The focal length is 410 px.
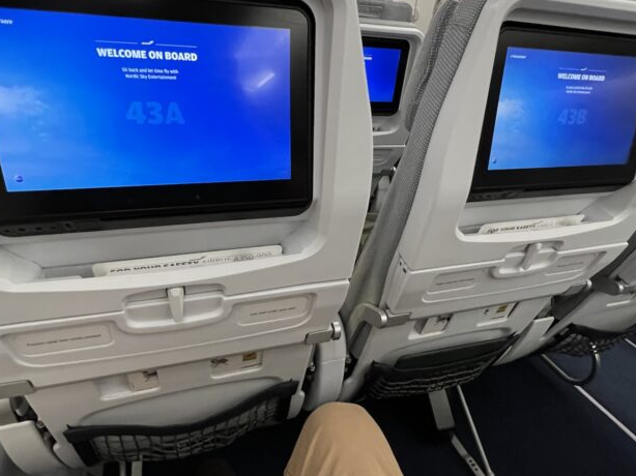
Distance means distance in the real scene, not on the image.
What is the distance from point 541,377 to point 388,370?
1.43m

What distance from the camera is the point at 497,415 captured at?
1.92 metres

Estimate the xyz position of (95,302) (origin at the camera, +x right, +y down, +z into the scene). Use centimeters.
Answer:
(-36, 11, 70)

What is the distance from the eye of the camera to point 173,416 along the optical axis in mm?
1073

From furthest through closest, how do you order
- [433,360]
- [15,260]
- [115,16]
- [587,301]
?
[587,301] → [433,360] → [15,260] → [115,16]

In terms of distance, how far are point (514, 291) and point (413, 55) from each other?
1.62 meters

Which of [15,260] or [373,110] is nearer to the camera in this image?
[15,260]

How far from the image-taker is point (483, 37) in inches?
29.1

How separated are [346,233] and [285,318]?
0.24 metres

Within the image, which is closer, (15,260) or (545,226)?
(15,260)

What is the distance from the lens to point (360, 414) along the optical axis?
3.44 feet

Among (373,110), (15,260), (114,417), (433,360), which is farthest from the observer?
(373,110)

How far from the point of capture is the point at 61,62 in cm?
61

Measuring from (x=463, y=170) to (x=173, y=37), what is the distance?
58 cm

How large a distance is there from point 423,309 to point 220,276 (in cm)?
58

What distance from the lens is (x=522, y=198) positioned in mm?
1008

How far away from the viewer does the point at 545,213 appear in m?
1.09

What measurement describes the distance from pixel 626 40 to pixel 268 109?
79 centimetres

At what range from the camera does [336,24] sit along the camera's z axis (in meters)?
0.64

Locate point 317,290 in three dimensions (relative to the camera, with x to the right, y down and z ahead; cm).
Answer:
(0, 11, 85)

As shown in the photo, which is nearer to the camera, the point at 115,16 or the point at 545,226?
the point at 115,16

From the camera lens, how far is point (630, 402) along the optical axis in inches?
82.5

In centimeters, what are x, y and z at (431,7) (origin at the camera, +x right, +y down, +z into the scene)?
(148, -297, 534)
